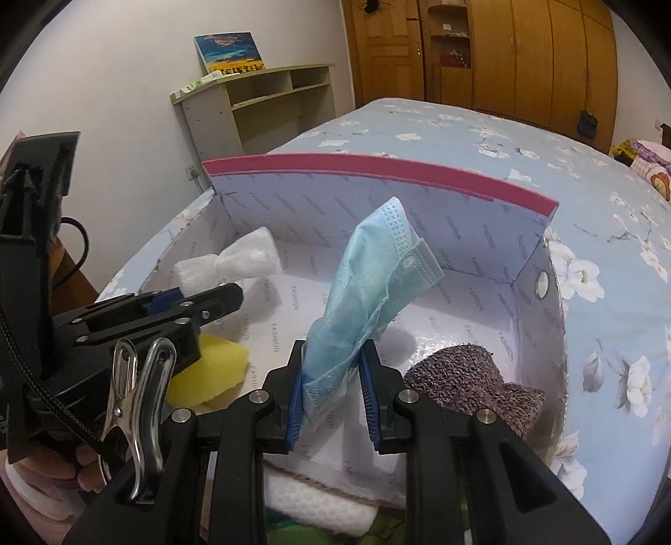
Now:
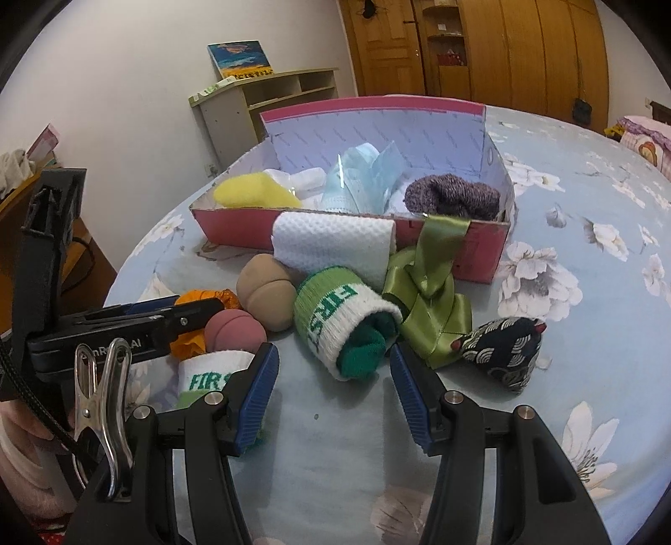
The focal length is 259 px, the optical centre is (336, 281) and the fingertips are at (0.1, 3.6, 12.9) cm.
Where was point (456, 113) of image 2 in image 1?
[508, 205]
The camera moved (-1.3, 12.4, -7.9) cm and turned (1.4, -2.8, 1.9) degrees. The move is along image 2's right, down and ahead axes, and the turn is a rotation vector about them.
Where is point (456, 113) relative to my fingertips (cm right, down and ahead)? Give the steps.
Same point in image 1: (508, 205)
Lens distortion: too large to triangulate
Depth by eye: about 20.0 cm
Right of the camera: about 12.1 cm
Down from the camera: about -17.1 cm
From the fingertips = (right, down, depth) - fingertips = (12.1, -17.1, 20.0) - (0.1, 3.6, 12.9) = (12.0, -20.7, 7.1) cm
Between the fingers? no
